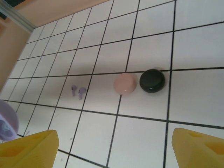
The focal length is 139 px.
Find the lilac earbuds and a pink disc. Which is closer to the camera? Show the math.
Lilac earbuds: pixel (82, 92), depth: about 35.9 cm
Pink disc: pixel (125, 83), depth: about 28.9 cm
Depths: 28.9 < 35.9
Answer: pink disc
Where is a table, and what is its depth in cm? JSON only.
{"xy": [147, 31], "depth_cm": 34.5}
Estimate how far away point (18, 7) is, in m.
0.673
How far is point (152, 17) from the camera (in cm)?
35.6
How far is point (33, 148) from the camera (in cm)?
6.7
